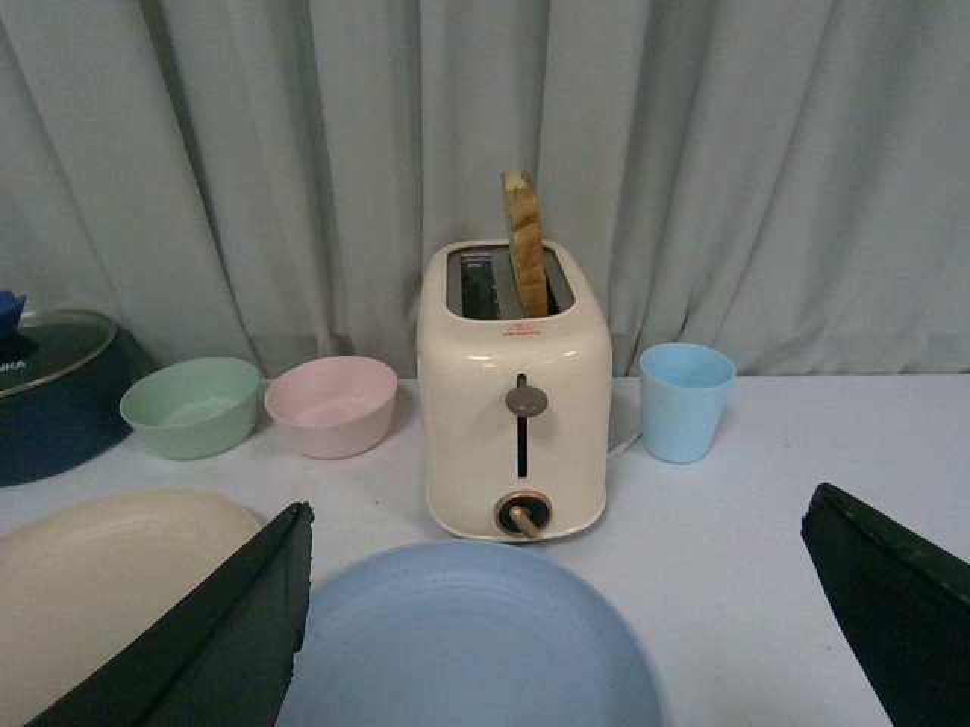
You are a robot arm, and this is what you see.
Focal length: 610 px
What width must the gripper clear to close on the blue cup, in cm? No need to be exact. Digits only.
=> 7
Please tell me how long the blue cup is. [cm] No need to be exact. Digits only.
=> 10
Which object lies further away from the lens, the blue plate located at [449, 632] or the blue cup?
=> blue cup
